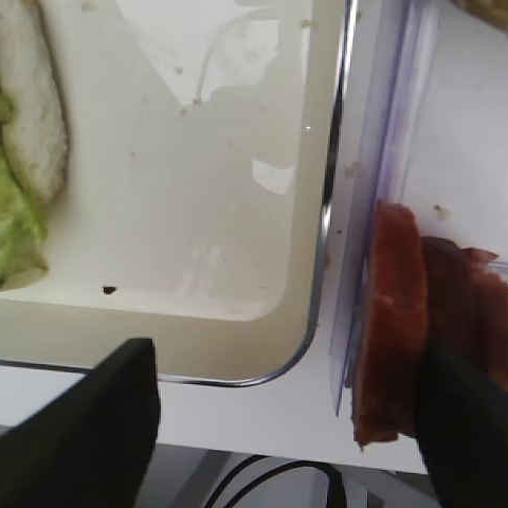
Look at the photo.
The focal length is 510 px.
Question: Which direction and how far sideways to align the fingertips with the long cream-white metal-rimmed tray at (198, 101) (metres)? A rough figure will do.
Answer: Left 0.03 m.

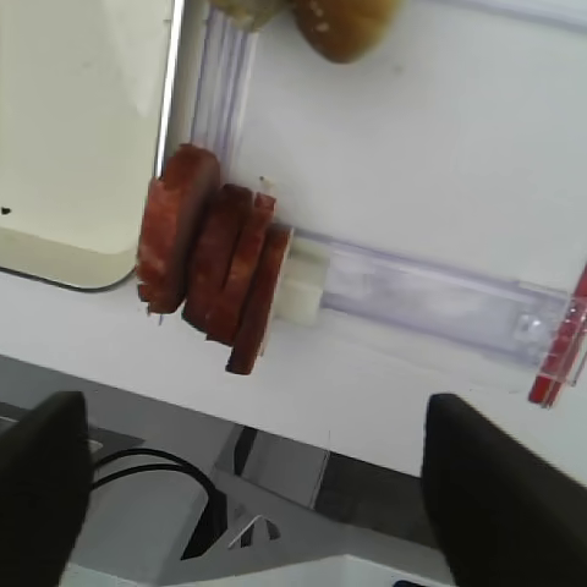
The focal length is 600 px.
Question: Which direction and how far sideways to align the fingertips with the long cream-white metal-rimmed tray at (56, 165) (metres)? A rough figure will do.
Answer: Left 0.09 m.

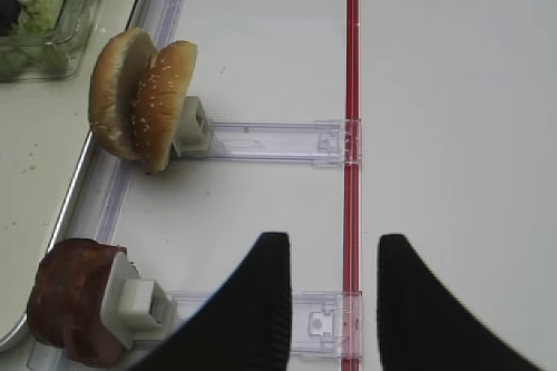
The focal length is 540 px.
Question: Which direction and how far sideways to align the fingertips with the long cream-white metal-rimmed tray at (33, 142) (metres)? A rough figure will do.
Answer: Left 0.22 m.

